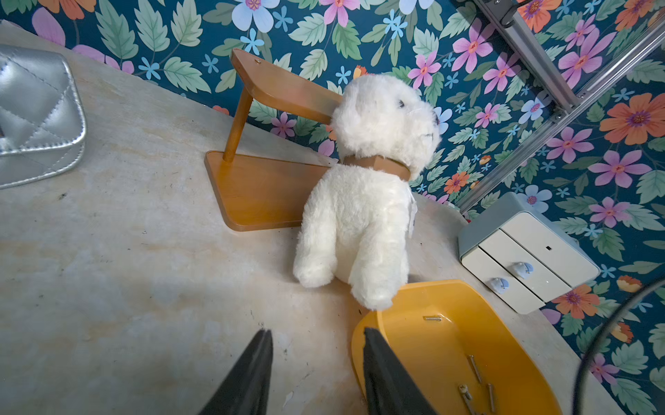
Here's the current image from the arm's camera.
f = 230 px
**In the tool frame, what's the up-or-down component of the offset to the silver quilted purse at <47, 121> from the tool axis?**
up: 6 cm

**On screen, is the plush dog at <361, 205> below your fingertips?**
nope

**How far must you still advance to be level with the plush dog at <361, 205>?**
15 cm

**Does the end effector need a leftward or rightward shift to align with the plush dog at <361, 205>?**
right

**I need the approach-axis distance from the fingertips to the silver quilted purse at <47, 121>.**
13 cm

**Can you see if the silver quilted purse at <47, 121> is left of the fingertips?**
yep

